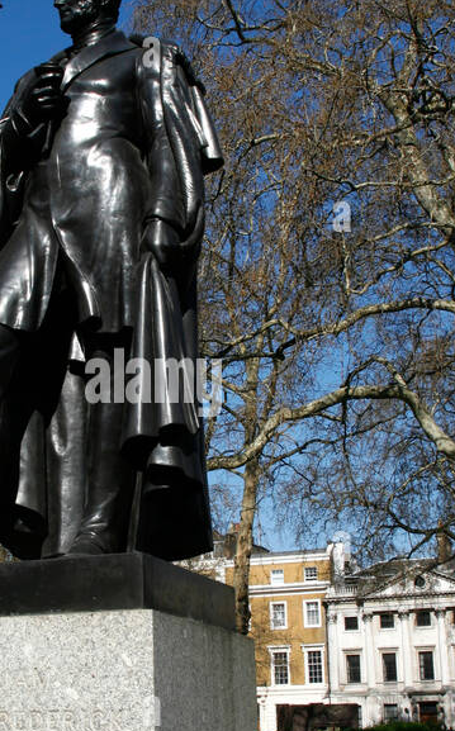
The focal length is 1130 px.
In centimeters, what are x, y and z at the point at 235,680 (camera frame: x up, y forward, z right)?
(-132, 468, 3)

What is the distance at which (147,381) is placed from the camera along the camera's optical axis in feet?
15.0

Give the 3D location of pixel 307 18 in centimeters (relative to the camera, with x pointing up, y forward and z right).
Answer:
(545, 1836, 123)

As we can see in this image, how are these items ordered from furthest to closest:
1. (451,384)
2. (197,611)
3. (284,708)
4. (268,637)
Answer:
1. (268,637)
2. (284,708)
3. (451,384)
4. (197,611)

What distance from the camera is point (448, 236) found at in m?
20.9

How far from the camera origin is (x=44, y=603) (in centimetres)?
395

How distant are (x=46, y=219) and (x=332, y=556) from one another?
74891 millimetres

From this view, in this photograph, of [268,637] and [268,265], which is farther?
[268,637]

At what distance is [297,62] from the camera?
59.4ft

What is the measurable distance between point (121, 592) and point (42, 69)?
268 cm

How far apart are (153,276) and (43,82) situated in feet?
4.04

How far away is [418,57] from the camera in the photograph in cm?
1818

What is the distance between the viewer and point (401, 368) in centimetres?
2469

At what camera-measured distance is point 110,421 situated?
4.72 metres

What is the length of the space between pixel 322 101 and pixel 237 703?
47.4 feet

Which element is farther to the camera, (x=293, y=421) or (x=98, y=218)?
(x=293, y=421)

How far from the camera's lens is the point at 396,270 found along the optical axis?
69.9 ft

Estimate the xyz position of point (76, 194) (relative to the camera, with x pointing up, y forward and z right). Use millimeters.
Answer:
(758, 5065, -675)

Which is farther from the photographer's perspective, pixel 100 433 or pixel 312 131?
pixel 312 131

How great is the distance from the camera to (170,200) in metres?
4.97

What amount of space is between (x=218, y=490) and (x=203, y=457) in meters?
22.5

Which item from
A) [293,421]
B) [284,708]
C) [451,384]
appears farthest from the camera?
[284,708]

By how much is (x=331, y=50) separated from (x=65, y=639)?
16.2 metres
